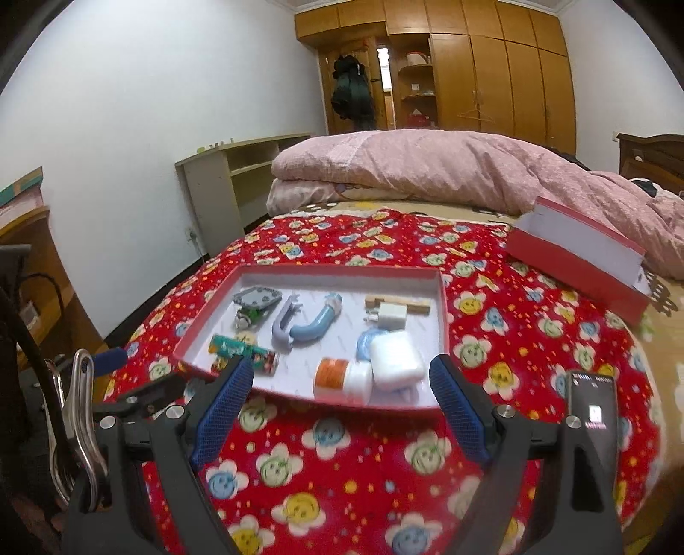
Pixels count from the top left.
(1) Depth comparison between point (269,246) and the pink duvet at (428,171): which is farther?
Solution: the pink duvet at (428,171)
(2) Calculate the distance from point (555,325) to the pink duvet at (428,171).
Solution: 57.6 cm
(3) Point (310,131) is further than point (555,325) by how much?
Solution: 239.5 cm
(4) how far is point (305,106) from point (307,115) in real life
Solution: 11.5 cm
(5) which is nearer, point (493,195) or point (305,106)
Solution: point (493,195)
